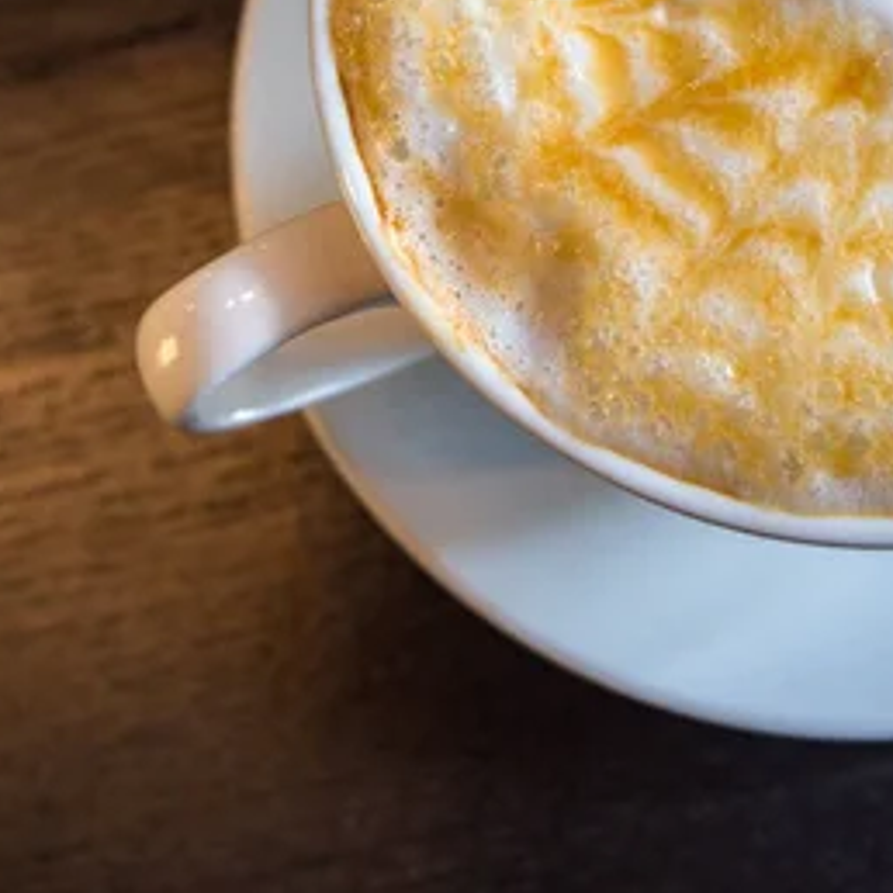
In the real scene, the white ceramic mug @ (368, 275) and the cup handle @ (264, 316) are separated by one centimetre, point to point.
The white ceramic mug @ (368, 275) appears at a camera distance of twenty-three centimetres.
The cup handle @ (264, 316) and the white saucer @ (815, 597) differ in depth, and the closer of them is the cup handle.
The camera is separated from point (842, 302) by twenty-three centimetres.
